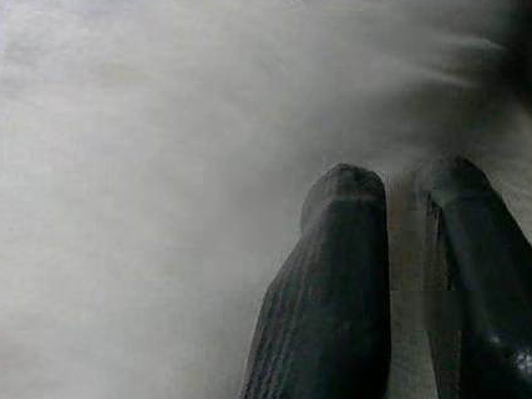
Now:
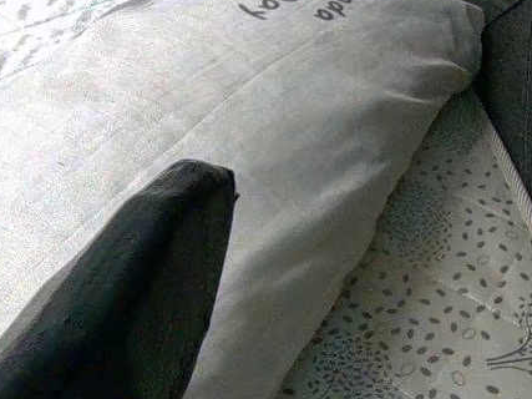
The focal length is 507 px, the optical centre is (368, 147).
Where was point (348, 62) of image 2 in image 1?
[389, 43]
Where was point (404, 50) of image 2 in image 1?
[445, 30]
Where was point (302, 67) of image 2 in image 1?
[343, 49]
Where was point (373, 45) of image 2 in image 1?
[412, 24]
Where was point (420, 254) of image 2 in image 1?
hidden
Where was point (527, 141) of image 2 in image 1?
out of view
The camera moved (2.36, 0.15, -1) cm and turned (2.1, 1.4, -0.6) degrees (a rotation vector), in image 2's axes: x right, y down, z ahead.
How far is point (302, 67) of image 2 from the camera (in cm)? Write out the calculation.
Same point in image 1: (343, 49)
Lens distortion: small
With the camera's turn undone = (343, 49) rotated by (-2.1, -1.4, 0.6) degrees = (332, 68)
Disparity in x = 332 - 302 = 30 px
Pixels from centre = 332 - 368 = -36 px
Depth = (focal length * move right - pixels from centre * move ahead) / disparity = (507 * 2.36 - (-36) * (-1)) / 30 = (1196.52 - 36) / 30 = 1160.52 / 30 = 38.7 cm
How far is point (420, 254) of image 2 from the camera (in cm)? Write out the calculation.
Same point in image 1: hidden, so can't triangulate
Depth by eye ~ 44.9 cm
